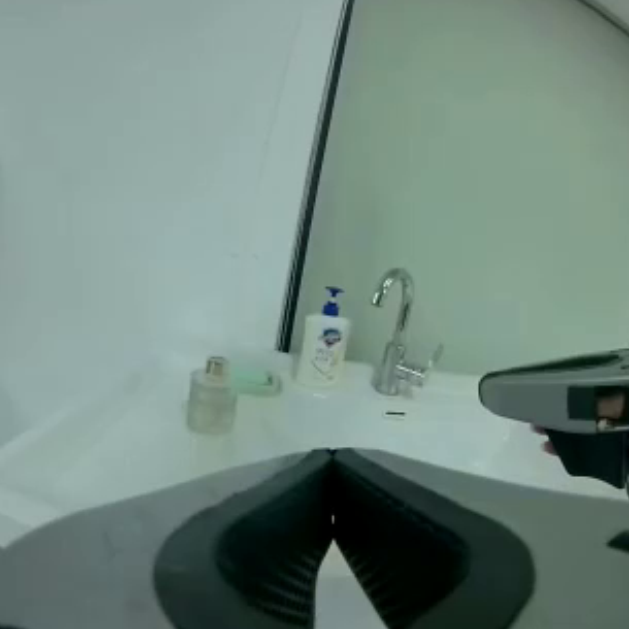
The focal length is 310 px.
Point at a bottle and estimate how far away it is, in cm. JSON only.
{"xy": [324, 328], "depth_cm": 59.7}
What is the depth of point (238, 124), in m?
0.636
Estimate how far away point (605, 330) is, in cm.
95.2
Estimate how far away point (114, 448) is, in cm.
30.1
